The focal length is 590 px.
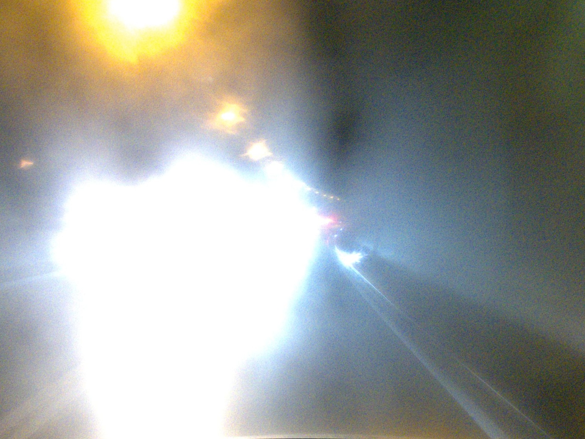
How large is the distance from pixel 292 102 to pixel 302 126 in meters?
5.01

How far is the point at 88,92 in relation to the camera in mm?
16330

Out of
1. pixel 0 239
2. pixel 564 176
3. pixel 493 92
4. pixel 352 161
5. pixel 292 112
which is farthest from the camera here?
pixel 352 161

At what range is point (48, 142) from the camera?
55.6 feet

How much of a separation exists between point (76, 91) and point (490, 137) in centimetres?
1203

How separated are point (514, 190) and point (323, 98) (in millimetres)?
10415

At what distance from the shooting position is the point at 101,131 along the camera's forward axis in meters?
20.6

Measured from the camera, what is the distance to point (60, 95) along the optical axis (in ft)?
53.5

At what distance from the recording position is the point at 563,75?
6.87 meters

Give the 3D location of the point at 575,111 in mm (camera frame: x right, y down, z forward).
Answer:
(3245, -1178, 6724)

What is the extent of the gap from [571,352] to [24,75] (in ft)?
43.3

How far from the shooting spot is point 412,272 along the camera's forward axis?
15.1 metres

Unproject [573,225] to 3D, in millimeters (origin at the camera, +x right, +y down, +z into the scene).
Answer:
(3254, 66, 6787)

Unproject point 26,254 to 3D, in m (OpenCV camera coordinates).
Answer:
(-6.96, 0.86, 15.57)

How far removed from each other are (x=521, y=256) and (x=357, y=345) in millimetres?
2786

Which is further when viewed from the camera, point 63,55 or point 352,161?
point 352,161

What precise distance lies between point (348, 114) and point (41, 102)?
33.5ft

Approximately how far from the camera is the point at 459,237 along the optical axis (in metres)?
11.6

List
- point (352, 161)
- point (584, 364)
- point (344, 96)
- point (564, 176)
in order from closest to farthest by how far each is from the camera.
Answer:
point (584, 364)
point (564, 176)
point (344, 96)
point (352, 161)

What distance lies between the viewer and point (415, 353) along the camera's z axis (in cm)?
688

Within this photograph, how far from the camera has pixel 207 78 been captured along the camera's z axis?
15.1 meters

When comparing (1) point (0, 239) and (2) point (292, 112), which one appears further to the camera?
(2) point (292, 112)
